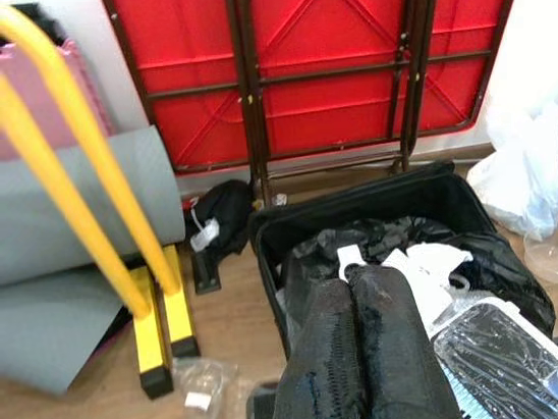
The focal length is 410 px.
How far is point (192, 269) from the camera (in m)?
1.11
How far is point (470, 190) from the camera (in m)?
0.90
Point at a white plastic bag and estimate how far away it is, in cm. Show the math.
Pixel: (516, 180)
Endpoints: (511, 229), (520, 110)
Apparent span = √((520 − 511)² + (229 − 110)²) = 119 px
True span ≈ 33.1 cm
Depth = focal length × true span ÷ apparent span = 410 × 33.1 ÷ 119 = 114.0 cm
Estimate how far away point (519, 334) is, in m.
0.47
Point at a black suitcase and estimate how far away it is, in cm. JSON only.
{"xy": [431, 193], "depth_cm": 94.2}
